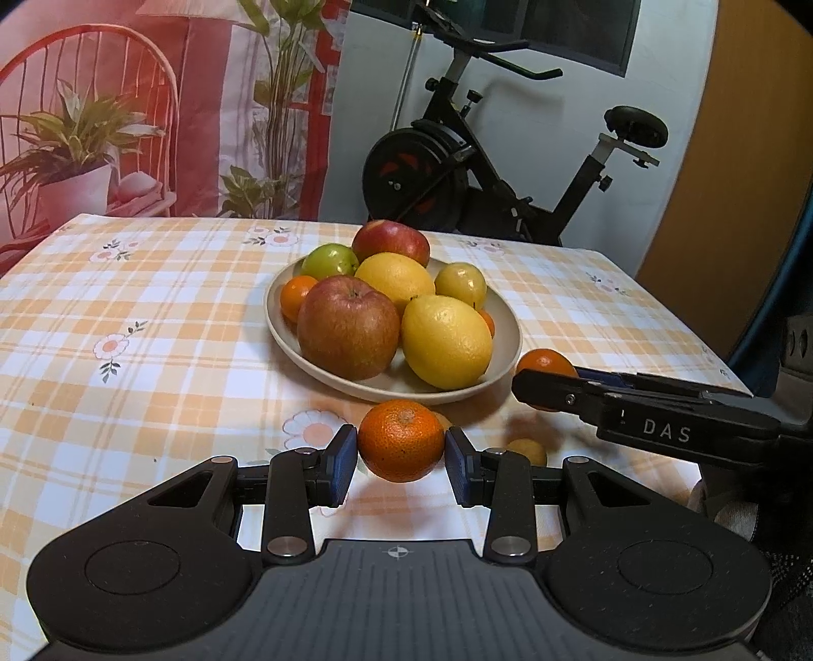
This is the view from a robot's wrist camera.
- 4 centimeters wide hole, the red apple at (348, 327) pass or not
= no
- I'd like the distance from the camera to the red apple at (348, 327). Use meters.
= 0.215
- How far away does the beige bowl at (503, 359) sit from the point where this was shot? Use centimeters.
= 26.6
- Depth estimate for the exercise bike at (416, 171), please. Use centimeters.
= 129.9
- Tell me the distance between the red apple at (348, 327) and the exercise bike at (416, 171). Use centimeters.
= 125.6
